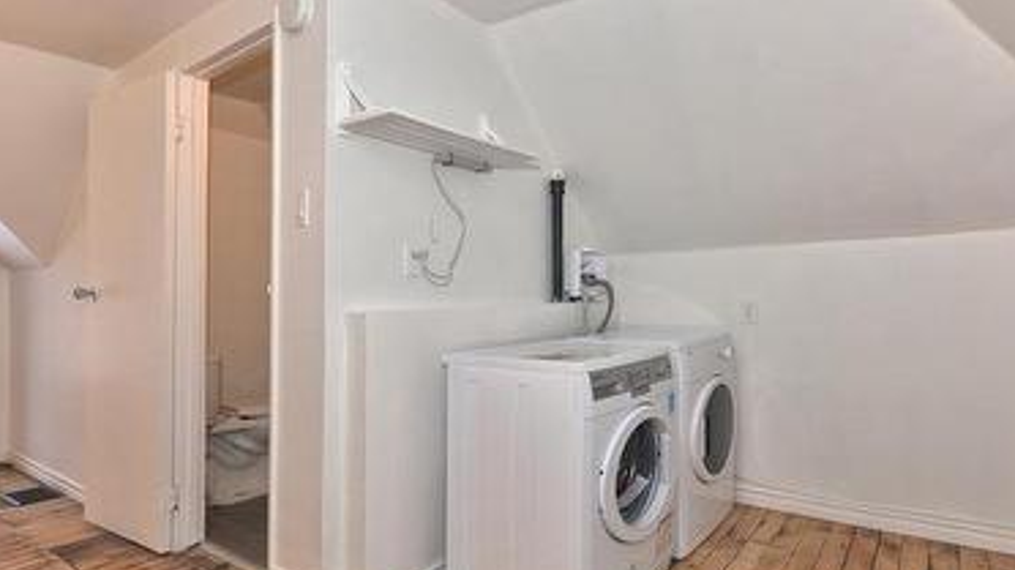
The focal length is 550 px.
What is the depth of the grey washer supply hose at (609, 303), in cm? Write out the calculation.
Opposite edges: (591, 274), (606, 331)
True span ≈ 30.1 cm
Span in pixels = √((606 - 591)² + (331 - 274)²) = 59 px
Distance = focal length · true span / span in pixels = 550 · 30.1 / 59 = 280.6 cm
